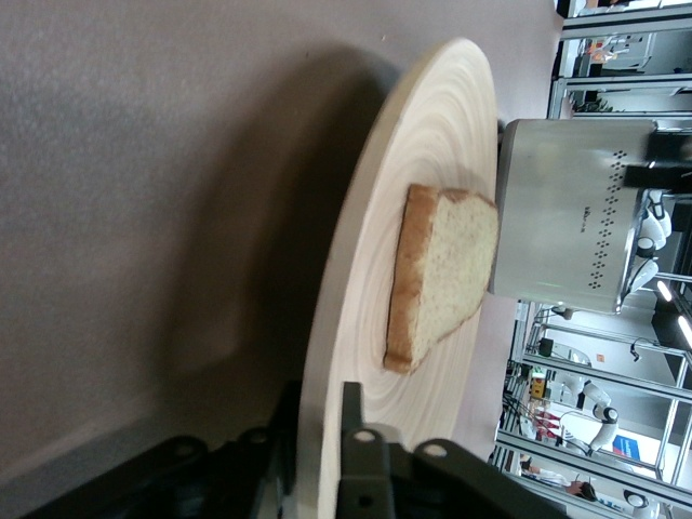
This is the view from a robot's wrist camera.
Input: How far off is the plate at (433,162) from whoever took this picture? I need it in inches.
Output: 9.2 inches.
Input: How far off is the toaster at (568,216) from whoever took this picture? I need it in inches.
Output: 18.7 inches.
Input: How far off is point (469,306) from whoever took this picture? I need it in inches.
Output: 11.7 inches.
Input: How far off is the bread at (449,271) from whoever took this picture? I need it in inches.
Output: 9.6 inches.
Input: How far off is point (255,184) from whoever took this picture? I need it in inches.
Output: 6.3 inches.
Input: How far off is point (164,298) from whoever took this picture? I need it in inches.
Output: 5.1 inches.
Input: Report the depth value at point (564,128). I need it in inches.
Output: 19.3 inches.
